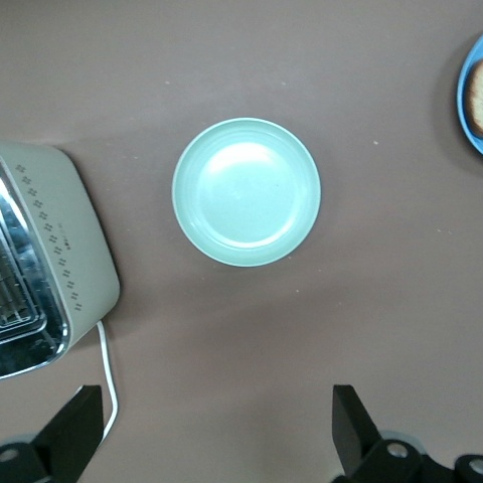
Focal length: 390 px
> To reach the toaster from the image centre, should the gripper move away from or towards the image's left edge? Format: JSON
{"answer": "towards"}
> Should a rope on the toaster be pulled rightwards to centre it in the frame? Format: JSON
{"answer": "yes"}
